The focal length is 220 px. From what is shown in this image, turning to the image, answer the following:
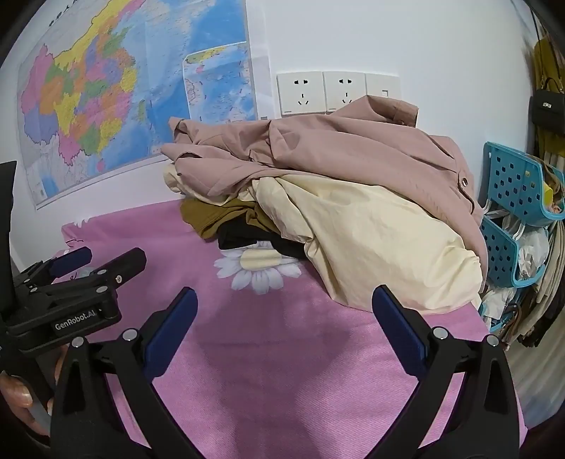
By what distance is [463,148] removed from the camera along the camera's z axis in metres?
0.387

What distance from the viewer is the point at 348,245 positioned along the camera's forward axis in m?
0.201

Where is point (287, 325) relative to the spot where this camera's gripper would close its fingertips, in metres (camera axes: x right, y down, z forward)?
(0.003, 0.073, 0.097)

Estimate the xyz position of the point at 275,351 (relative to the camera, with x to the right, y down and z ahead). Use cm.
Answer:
(-0.9, 12.9, 20.1)

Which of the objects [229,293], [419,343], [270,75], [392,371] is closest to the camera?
[419,343]

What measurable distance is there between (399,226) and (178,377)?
278 mm

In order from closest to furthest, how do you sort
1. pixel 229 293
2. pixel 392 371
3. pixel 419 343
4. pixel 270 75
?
pixel 419 343 < pixel 392 371 < pixel 229 293 < pixel 270 75

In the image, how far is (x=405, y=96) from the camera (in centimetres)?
34.6

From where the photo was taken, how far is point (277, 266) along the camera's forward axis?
30.7cm

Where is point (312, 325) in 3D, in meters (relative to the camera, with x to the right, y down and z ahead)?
(0.031, 0.108, 0.224)

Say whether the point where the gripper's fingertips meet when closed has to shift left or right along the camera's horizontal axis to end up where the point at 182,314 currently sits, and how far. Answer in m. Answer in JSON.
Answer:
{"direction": "left", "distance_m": 0.048}

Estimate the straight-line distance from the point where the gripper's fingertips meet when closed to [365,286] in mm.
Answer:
109

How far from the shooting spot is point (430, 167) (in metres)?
0.259

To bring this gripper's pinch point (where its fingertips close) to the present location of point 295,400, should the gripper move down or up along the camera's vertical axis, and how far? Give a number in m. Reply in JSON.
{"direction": "down", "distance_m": 0.122}

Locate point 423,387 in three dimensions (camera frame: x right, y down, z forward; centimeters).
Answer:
(4.1, 4.7, 4.0)

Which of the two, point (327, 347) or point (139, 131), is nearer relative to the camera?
point (327, 347)

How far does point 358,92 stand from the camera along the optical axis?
0.347 m

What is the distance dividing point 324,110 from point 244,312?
37.2 cm

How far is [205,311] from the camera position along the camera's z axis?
0.819 ft

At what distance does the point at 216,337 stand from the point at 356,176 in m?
0.254

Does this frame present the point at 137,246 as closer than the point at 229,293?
No

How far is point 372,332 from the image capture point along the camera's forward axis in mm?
203

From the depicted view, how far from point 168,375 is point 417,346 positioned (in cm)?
24.0

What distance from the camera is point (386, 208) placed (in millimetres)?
196

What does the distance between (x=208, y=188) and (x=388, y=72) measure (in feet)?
1.374

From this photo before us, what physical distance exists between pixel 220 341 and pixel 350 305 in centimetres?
15.2

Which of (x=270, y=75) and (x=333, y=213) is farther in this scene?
(x=270, y=75)
